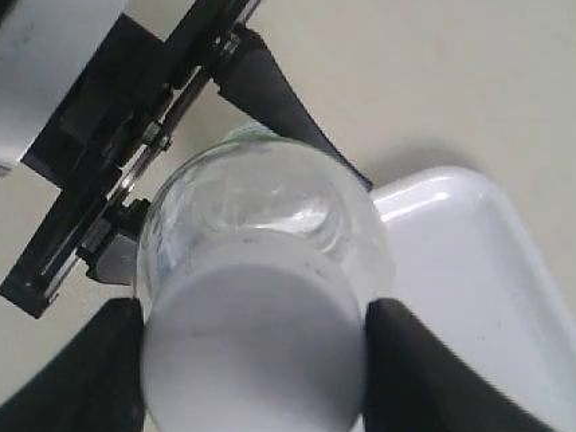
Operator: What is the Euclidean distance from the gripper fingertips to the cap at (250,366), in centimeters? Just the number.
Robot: 2.2
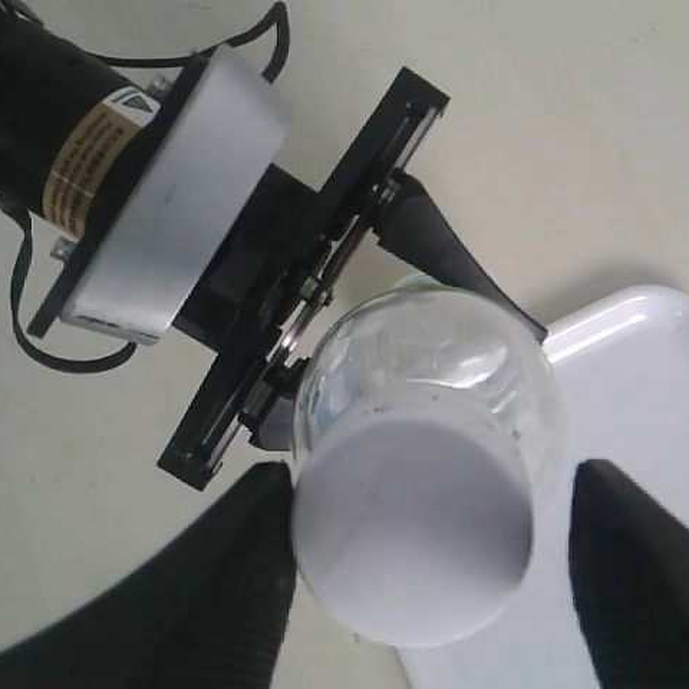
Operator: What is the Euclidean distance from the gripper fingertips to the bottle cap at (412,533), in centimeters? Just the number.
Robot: 1.9
